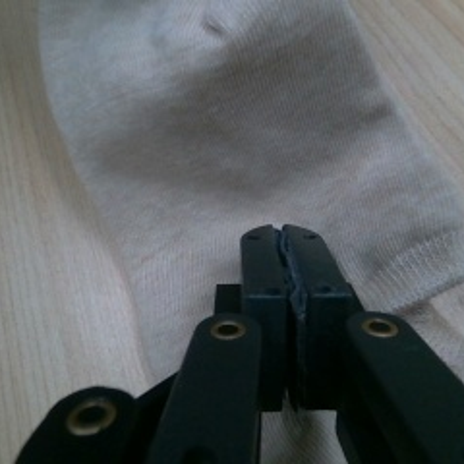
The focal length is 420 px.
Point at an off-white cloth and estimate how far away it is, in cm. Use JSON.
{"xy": [234, 130], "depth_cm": 11.9}
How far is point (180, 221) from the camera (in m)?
0.112
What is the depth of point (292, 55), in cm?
11.7
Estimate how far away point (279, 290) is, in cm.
7.0
